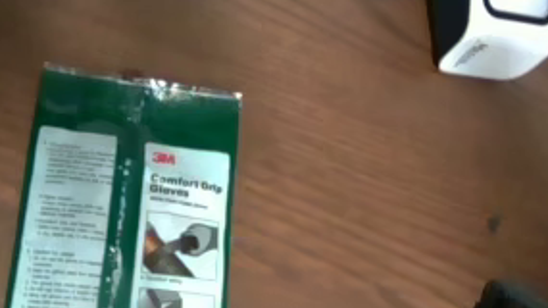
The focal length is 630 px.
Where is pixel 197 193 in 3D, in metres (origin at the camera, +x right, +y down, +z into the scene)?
(-0.054, 0.027, 0.434)

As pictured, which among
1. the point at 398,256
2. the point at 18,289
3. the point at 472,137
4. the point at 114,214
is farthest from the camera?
the point at 472,137

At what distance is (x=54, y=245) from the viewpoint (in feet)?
1.272

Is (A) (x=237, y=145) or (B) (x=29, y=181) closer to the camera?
(B) (x=29, y=181)

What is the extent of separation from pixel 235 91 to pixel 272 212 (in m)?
0.093

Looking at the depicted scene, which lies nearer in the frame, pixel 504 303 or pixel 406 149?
pixel 504 303

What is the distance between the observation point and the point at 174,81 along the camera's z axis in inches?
17.70

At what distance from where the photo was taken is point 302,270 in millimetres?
450

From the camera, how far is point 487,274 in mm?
510

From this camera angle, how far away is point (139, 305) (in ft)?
1.310

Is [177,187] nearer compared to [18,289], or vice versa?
[18,289]

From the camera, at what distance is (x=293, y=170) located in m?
0.469

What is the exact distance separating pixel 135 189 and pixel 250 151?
0.091m

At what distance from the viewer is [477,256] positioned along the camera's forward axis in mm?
511

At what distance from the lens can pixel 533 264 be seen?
52.9cm

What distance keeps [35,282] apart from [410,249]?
0.271 meters

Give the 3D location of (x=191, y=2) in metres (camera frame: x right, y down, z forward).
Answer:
(-0.065, -0.117, 0.473)

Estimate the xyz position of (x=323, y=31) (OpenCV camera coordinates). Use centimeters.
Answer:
(4.0, -10.1, 51.3)

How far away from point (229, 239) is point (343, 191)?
98mm

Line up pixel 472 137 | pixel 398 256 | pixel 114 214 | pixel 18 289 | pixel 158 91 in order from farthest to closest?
pixel 472 137
pixel 398 256
pixel 158 91
pixel 114 214
pixel 18 289

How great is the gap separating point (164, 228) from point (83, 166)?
0.222 ft

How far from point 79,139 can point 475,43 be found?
1.038 feet

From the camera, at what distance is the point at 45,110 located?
407mm
